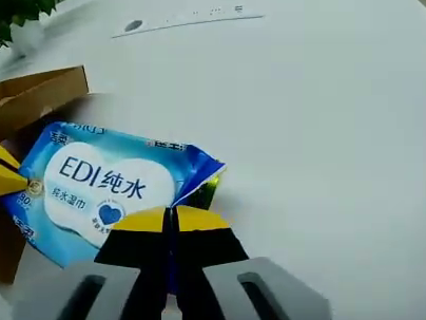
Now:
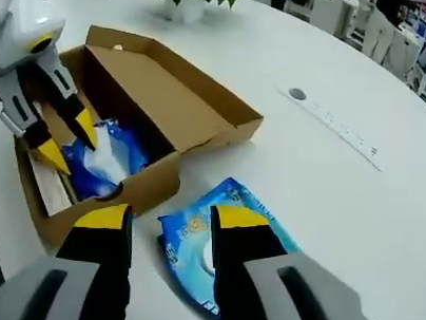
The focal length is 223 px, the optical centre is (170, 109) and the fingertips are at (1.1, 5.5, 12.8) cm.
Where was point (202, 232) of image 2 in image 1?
[42, 190]
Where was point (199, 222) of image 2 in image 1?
[37, 182]
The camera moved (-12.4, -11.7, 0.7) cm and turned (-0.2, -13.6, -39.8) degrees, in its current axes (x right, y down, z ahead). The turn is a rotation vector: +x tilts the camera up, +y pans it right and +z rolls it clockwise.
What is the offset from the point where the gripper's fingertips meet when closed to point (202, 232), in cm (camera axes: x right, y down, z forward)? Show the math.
Match in image 1: (42, 190)
Lens distortion: too large to triangulate
Estimated depth ≈ 19.4 cm
Right of the camera ≈ 3.2 cm
Down from the camera ≈ 12.2 cm
From the fingertips = (right, down, depth) - fingertips = (3.2, 12.2, 19.4) - (1.1, 5.5, 12.8) = (2.1, 6.7, 6.6) cm
Between the fingers? no
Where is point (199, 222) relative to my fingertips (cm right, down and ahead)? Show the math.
Match in image 1: (37, 182)
Lens distortion: too large to triangulate
Estimated depth ≈ 20.1 cm
Right of the camera ≈ 2.9 cm
Down from the camera ≈ 11.3 cm
From the fingertips = (right, down, depth) - fingertips = (2.9, 11.3, 20.1) - (1.1, 5.5, 12.8) = (1.8, 5.8, 7.3) cm
Between the fingers? no
